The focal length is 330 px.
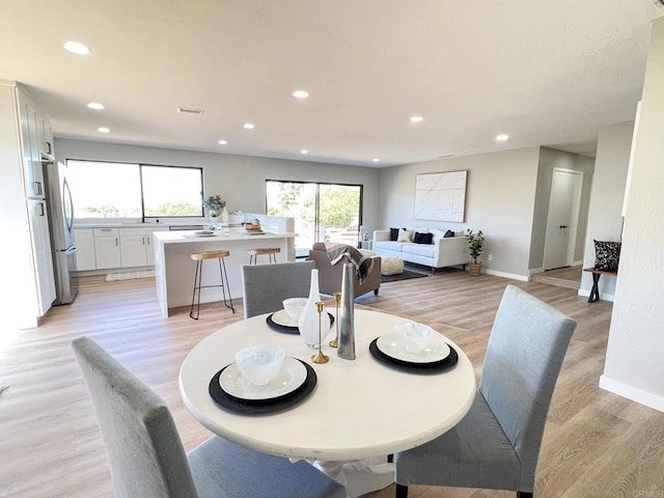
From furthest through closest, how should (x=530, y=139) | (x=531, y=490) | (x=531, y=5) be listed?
(x=530, y=139)
(x=531, y=5)
(x=531, y=490)

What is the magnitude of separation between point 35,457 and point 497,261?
678 cm

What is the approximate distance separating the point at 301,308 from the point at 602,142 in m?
5.22

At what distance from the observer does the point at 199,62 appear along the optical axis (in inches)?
99.6

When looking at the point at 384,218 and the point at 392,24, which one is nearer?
the point at 392,24

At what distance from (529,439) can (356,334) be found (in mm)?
712

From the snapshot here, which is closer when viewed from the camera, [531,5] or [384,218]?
[531,5]

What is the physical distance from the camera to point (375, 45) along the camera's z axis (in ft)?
7.26

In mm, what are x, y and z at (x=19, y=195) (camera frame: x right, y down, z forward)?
(-2984, -510, 3170)

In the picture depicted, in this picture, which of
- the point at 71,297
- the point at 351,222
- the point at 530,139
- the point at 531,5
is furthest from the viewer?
the point at 351,222

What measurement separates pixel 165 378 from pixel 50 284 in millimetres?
2432

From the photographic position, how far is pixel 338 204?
893 centimetres

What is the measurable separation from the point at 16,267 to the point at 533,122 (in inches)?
234

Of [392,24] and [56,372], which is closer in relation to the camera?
[392,24]

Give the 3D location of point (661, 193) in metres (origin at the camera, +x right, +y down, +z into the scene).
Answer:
(2.04, -0.34, 2.05)

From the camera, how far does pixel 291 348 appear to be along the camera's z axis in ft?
4.37

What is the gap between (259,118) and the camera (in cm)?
413

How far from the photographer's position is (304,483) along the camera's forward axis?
1.00m

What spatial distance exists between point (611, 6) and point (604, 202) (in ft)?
12.0

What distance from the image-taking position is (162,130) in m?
4.85

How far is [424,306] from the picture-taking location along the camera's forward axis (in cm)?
433

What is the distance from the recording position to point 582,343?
10.6 ft

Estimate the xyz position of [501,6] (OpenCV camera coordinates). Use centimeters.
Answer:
(91, -131, 179)
